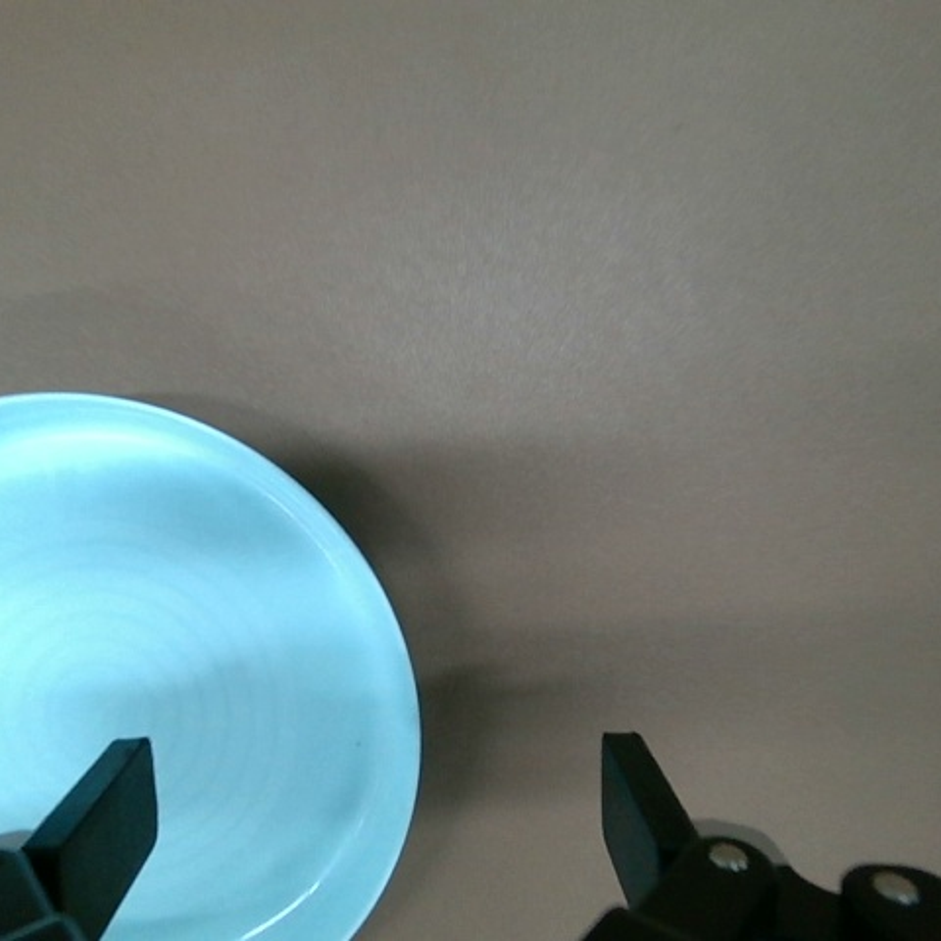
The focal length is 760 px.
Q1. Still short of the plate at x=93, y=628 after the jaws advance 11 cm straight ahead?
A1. no

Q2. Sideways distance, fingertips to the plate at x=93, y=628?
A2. left 8.5 cm

